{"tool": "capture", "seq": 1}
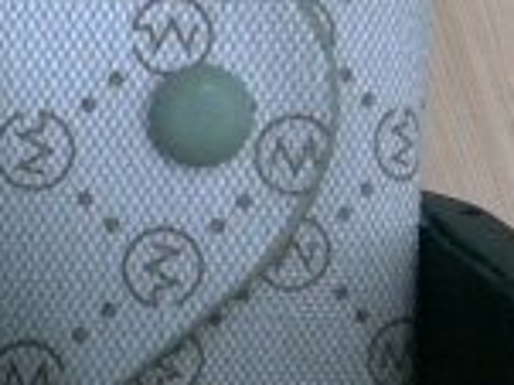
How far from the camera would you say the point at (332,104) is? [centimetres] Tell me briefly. That's 8.3 centimetres.
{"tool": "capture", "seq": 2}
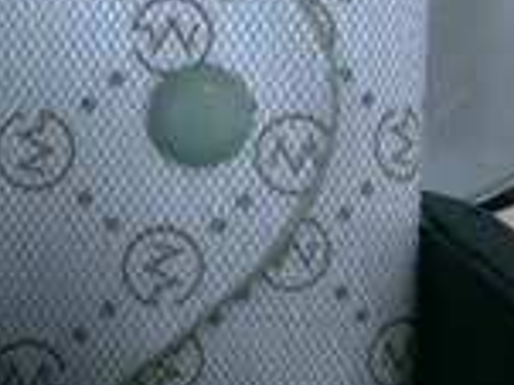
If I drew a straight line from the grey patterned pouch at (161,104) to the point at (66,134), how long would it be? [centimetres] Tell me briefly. I'd say 1.1 centimetres.
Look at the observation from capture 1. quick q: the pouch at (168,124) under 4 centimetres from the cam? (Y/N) N
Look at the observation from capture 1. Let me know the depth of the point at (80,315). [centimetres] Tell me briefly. About 7.9 centimetres.
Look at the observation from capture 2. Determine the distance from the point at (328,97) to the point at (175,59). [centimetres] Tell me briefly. Just about 1.7 centimetres.
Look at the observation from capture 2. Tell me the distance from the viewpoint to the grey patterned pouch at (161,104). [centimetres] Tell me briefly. The grey patterned pouch at (161,104) sits about 7.8 centimetres away.
